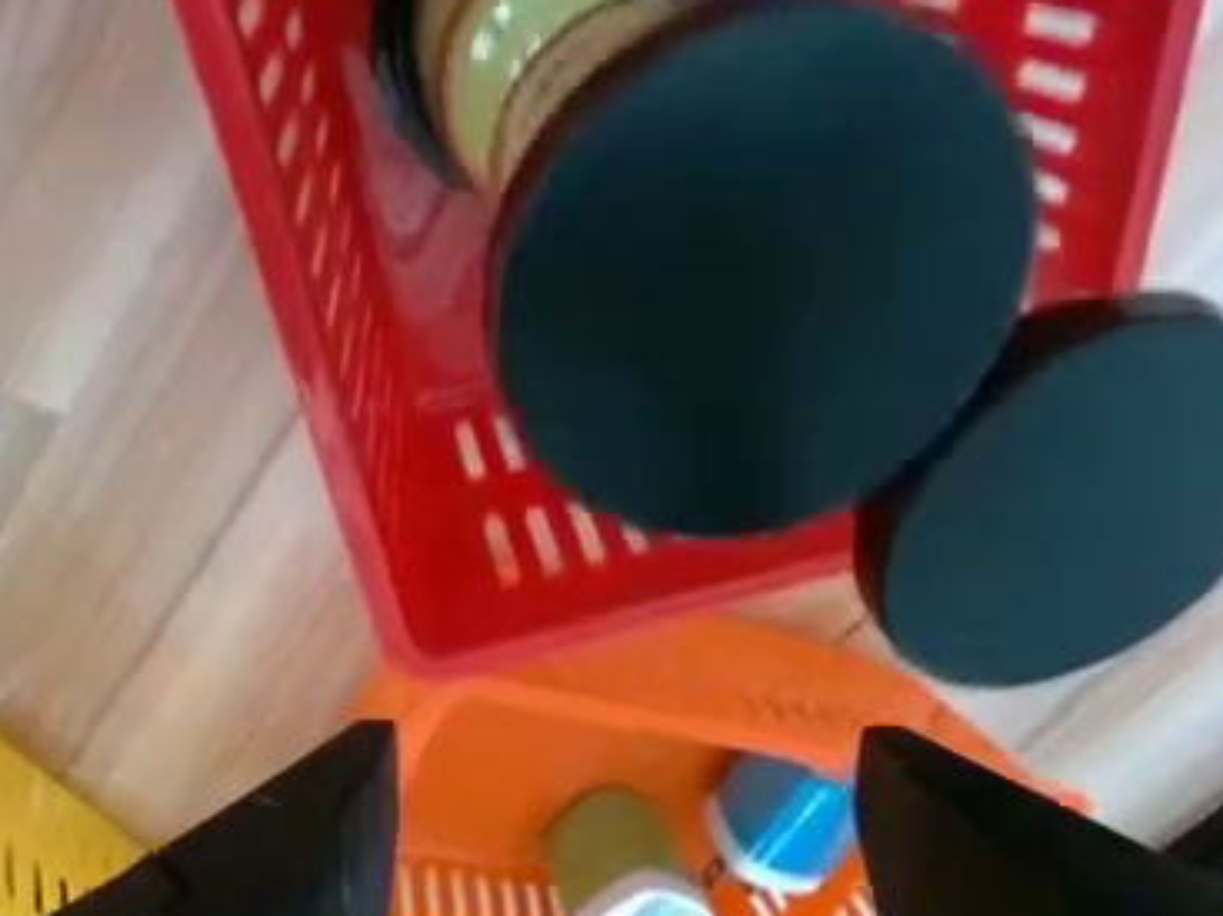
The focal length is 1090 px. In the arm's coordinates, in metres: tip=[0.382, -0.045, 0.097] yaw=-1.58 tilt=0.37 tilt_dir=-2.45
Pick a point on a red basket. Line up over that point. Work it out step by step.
Red basket: at (361, 414)
Going straight down, the gripper lands at: (442, 340)
Gap right in the image ≈ -0.019 m
Gap up in the image ≈ 0.010 m, ignoring height (the point only appears below the landing spot because of the viewpoint)
Image right, in the arm's axes = (cos(yaw), sin(yaw)) = (cos(-1.58), sin(-1.58)) = (-0.009, -1.000)
Image up, in the arm's axes = (-sin(yaw), cos(yaw)) = (1.000, -0.009)
Move = gap right * image right + gap up * image up = -0.019 * (-0.009, -1.000) + 0.010 * (1.000, -0.009) = (0.010, 0.019) m
New position = tip + move = (0.382, -0.045) + (0.010, 0.019) = (0.392, -0.026) m
Distance to move = sqrt(0.010^2 + 0.019^2) = 0.021 m
Lined up before the move (within 0.02 m)? 0.021 >= 0.02, so no
